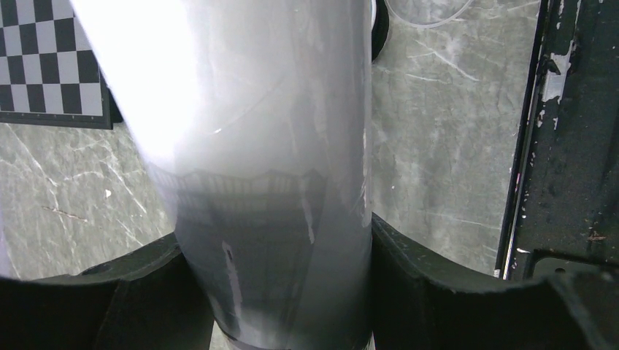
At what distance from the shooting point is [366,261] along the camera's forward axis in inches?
3.79

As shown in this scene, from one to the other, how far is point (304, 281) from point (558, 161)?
0.710ft

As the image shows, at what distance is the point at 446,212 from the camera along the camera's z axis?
0.243 meters

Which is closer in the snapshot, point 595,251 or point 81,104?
point 595,251

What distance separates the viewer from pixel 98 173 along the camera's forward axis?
1.320 feet

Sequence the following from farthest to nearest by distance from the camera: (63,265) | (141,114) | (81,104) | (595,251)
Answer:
1. (63,265)
2. (81,104)
3. (595,251)
4. (141,114)

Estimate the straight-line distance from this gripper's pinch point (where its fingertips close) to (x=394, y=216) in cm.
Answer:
13.5

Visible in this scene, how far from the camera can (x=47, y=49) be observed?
372 millimetres

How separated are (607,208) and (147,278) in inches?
10.38

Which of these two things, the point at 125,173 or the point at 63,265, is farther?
the point at 63,265

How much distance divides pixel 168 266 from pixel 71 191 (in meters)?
0.454

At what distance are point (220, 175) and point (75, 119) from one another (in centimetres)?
41.1

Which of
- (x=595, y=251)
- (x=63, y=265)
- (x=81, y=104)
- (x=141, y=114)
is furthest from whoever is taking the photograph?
(x=63, y=265)

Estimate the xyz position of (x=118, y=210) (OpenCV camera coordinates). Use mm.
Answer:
(-241, 43, 397)

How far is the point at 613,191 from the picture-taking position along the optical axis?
19.9cm

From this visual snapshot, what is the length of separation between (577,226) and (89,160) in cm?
50.8

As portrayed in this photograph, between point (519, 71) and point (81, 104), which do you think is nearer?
point (519, 71)

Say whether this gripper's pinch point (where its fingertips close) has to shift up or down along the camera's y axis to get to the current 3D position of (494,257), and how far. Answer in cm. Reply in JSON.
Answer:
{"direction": "down", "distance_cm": 4.3}

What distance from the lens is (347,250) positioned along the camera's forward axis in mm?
82

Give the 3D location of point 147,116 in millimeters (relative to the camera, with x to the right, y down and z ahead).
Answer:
(-31, -12, 61)

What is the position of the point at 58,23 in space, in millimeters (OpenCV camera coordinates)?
(-289, -177, 359)

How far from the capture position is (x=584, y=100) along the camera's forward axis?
199 millimetres

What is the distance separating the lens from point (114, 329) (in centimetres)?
6.0

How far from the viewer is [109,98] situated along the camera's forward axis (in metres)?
0.347

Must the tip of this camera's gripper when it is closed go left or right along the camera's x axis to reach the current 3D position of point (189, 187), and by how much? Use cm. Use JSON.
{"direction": "left", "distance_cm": 1.9}

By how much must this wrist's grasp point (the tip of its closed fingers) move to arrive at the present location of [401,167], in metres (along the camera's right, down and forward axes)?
(0.080, -0.025, 0.102)

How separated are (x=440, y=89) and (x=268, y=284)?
20.9cm
